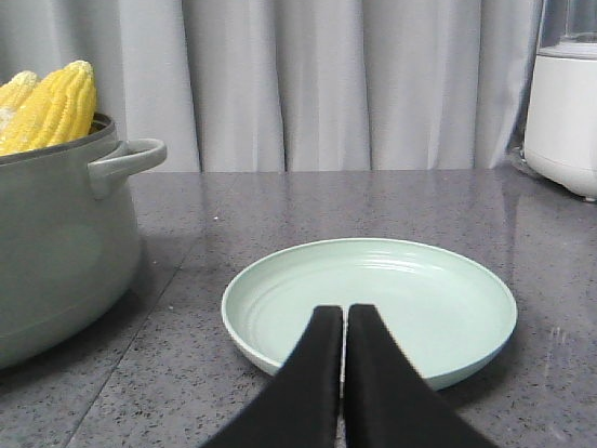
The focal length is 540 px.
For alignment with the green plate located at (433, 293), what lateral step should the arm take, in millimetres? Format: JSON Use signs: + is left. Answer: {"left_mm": -69}
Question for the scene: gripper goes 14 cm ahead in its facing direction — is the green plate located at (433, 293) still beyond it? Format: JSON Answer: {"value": true}
